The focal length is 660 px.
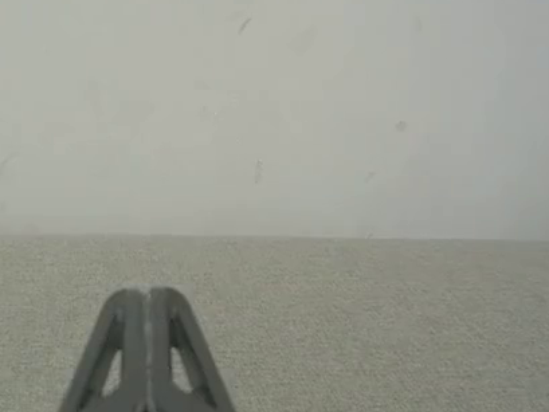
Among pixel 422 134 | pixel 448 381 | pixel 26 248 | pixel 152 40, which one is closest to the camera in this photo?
pixel 448 381

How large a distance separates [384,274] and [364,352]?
92 mm

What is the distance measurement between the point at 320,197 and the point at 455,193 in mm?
130

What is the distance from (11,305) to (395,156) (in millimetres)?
388

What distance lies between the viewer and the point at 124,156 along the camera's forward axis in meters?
0.56

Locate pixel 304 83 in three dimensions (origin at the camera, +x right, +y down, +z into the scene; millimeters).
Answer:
(23, -102, 567)

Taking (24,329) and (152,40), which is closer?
(24,329)

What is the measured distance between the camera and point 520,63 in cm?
60.6

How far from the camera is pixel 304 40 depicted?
54.9 centimetres

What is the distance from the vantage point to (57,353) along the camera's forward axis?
0.30 m

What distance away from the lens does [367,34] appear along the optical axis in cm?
55.9

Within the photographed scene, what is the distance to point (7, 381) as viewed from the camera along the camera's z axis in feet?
0.92

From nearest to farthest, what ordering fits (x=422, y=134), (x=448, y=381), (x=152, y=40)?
(x=448, y=381), (x=152, y=40), (x=422, y=134)

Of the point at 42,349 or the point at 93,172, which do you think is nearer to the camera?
the point at 42,349

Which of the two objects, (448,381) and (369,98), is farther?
(369,98)

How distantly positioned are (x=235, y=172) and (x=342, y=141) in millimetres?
98

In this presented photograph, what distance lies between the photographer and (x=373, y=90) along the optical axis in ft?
1.92

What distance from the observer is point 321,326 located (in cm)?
35.8

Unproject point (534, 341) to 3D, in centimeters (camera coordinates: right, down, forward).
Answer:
(13.4, 7.1, 37.0)

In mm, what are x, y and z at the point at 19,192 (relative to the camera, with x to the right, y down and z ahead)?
(-223, -12, 555)

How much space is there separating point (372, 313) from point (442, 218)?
312mm

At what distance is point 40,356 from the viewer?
0.30m

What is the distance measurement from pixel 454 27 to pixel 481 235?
0.701 ft
